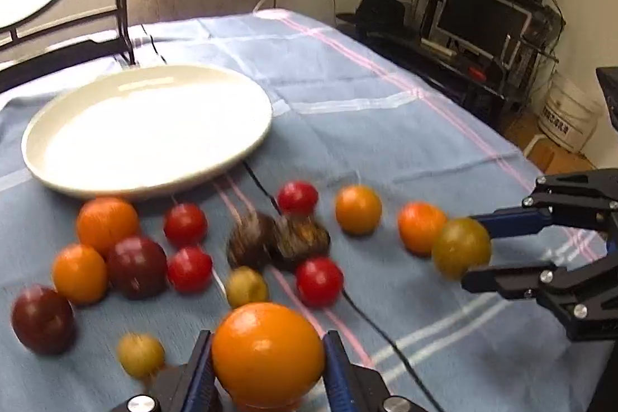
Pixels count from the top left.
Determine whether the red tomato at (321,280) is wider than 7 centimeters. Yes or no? no
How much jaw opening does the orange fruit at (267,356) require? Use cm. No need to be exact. approx. 4 centimeters
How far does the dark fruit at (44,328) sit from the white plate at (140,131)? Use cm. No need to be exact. approx. 24 centimeters
